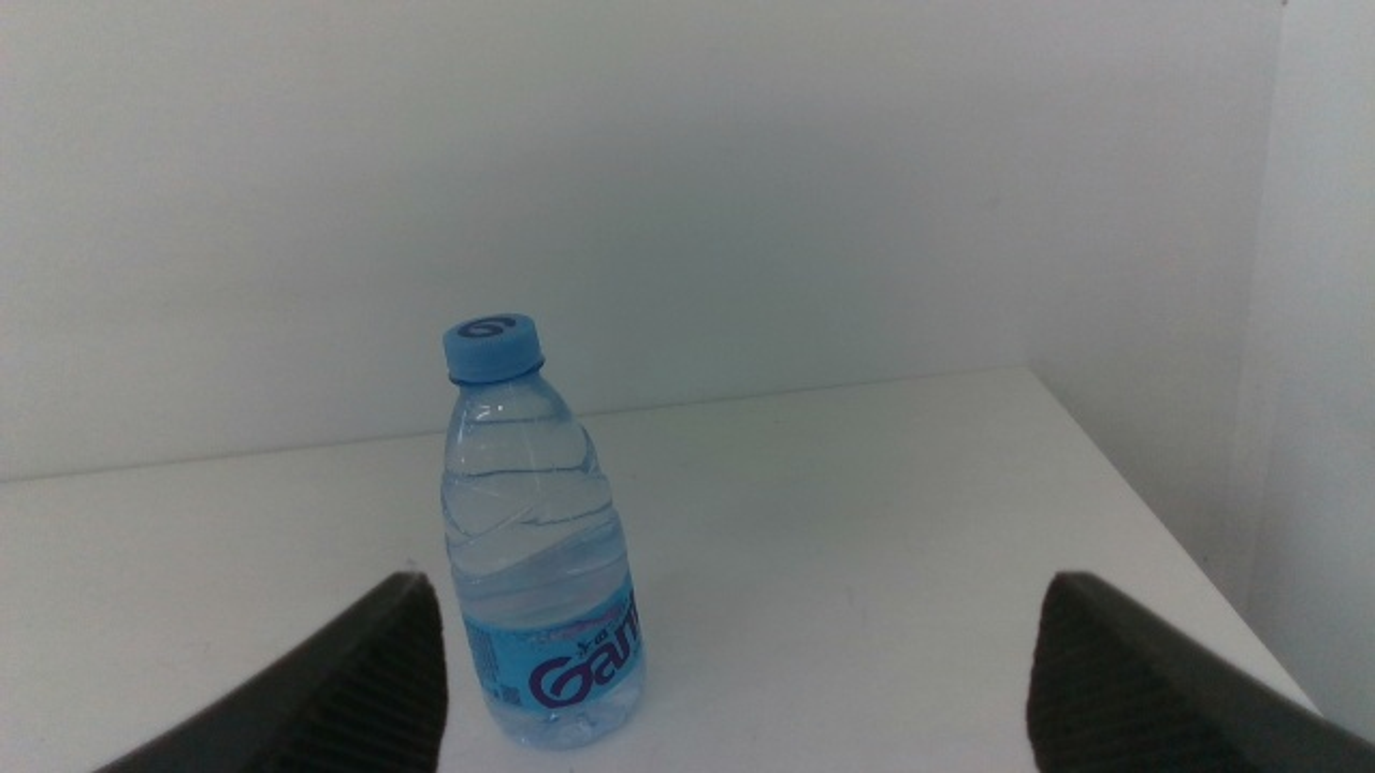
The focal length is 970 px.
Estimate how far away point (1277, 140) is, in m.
0.58
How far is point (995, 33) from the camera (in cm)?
56.6
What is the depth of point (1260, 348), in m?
0.63
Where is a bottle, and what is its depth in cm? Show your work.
Position in the image: (531, 522)
Endpoints: (446, 550), (616, 511)
Span in the image = √((616 − 446)² + (550 − 511)²) = 174 px
True span ≈ 6.3 cm
Distance from the camera = focal length × true span / span in the image = 970 × 6.3 / 174 = 35.1 cm
